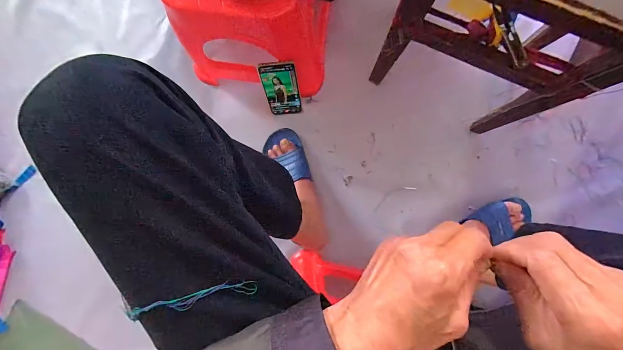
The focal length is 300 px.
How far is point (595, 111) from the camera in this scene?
672 mm

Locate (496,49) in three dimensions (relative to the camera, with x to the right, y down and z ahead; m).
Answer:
(0.273, -0.185, 0.442)

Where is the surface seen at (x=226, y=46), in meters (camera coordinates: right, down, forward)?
(-0.201, -0.303, 0.709)

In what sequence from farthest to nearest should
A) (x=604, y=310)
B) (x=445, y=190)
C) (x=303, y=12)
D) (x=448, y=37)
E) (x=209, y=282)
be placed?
(x=445, y=190) > (x=303, y=12) > (x=448, y=37) > (x=209, y=282) > (x=604, y=310)

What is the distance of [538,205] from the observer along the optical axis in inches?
27.04

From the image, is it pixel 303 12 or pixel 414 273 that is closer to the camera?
pixel 414 273

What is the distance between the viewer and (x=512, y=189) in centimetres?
69.1

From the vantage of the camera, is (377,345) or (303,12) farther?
(303,12)

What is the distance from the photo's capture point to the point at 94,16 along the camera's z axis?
75.0cm

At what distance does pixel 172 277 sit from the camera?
0.273 meters

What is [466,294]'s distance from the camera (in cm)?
22.3

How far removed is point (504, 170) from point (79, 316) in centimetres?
109.3

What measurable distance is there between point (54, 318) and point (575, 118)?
52.85 inches

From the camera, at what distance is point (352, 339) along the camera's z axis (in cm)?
21.6

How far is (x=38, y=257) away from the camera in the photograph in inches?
28.92

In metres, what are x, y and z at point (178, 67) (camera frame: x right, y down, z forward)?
(-0.335, -0.273, 0.755)

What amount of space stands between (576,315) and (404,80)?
0.592 meters

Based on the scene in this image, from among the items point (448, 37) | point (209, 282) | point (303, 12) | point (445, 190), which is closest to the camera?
point (209, 282)

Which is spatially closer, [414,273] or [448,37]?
[414,273]

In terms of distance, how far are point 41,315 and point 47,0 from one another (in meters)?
0.796

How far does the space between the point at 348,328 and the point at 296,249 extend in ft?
1.744

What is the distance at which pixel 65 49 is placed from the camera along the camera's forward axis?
28.88 inches

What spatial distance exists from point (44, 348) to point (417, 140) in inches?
41.80
